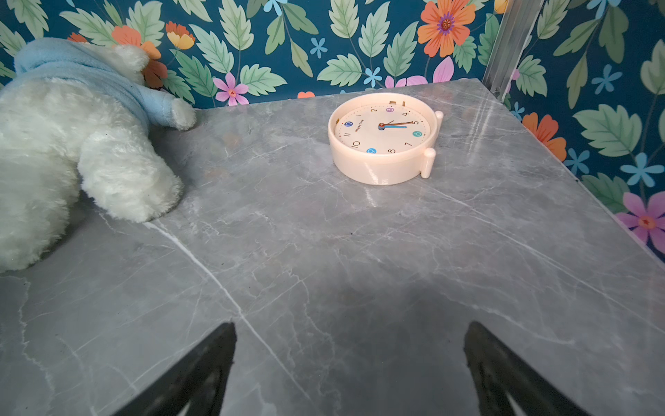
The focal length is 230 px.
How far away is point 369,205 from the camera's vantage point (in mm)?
240

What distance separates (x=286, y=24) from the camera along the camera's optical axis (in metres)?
0.334

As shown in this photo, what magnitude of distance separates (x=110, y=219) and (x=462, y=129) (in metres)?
0.430

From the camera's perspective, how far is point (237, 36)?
13.42 inches

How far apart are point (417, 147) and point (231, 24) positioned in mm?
316

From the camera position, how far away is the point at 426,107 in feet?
0.853

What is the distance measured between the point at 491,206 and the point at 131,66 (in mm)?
487

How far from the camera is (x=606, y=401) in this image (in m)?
0.133

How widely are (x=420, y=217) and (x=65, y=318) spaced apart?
31.1 centimetres

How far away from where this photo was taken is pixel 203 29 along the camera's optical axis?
33.4cm

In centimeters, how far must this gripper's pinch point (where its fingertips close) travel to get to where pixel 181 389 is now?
5.6

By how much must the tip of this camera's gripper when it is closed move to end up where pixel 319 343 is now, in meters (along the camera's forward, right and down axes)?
(0.069, -0.017, 0.042)

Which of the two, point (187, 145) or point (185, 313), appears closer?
point (185, 313)

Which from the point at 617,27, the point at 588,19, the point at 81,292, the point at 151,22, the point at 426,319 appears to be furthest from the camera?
the point at 151,22

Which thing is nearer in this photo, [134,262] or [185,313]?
[185,313]

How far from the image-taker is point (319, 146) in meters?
0.310

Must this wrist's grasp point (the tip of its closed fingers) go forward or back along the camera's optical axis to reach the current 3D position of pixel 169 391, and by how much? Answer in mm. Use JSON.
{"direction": "back", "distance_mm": 27}

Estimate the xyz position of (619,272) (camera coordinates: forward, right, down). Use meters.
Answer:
(0.178, 0.212, 0.051)

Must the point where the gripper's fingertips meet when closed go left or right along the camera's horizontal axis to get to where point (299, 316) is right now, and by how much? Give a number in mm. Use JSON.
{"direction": "left", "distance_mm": 34}

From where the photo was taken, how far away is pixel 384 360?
155 millimetres

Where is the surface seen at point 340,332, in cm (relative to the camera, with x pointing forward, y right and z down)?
(16.7, -0.2, 8.7)

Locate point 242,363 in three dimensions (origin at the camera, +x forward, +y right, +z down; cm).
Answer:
(16.0, -6.9, 10.3)

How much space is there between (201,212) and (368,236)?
18.1 centimetres

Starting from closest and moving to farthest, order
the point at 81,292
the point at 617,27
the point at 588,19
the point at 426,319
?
the point at 426,319 < the point at 81,292 < the point at 617,27 < the point at 588,19

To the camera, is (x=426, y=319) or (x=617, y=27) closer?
(x=426, y=319)

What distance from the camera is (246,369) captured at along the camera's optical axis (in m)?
0.158

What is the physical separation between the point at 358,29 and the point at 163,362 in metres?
0.413
